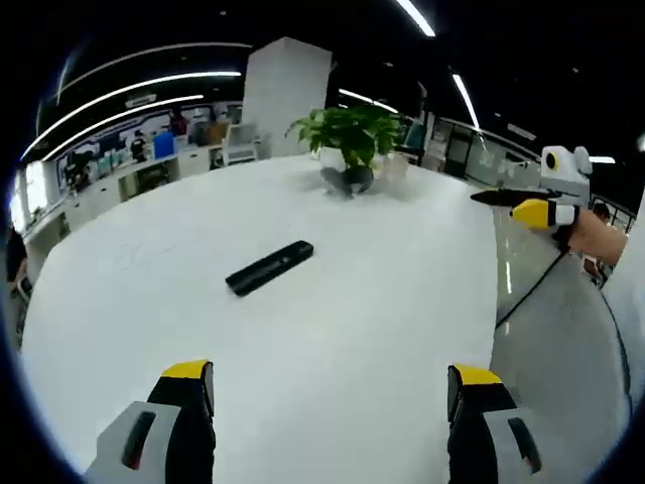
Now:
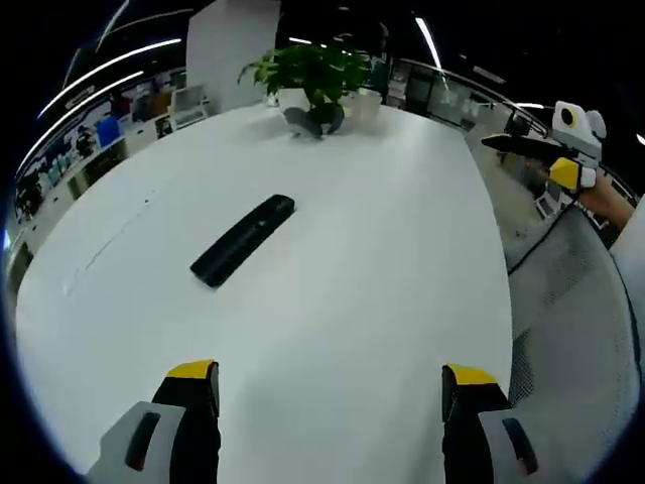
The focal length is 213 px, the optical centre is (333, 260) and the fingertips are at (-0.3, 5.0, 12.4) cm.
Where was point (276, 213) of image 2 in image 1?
[299, 254]
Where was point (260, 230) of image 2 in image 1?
[283, 265]
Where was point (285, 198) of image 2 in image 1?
[307, 244]
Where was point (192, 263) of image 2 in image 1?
[228, 278]
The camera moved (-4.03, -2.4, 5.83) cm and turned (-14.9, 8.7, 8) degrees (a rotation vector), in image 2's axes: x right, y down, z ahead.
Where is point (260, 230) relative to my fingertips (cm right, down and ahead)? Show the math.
In image 1: (283, 265)
Lens distortion: too large to triangulate
Estimated depth ≈ 23.0 cm
Right of the camera ≈ -8.4 cm
Down from the camera ≈ -3.3 cm
From the fingertips = (right, down, depth) − fingertips = (-8.4, -3.3, 23.0) − (-0.3, 5.0, 12.4) = (-8.1, -8.3, 10.6) cm
Is that point where the fingertips would close? no
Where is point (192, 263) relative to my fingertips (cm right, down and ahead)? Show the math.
In image 1: (228, 278)
Lens distortion: too large to triangulate
Estimated depth ≈ 19.1 cm
Right of the camera ≈ -15.0 cm
Down from the camera ≈ 0.3 cm
From the fingertips = (right, down, depth) − fingertips = (-15.0, 0.3, 19.1) − (-0.3, 5.0, 12.4) = (-14.7, -4.7, 6.7) cm
Is that point where the fingertips would close? no
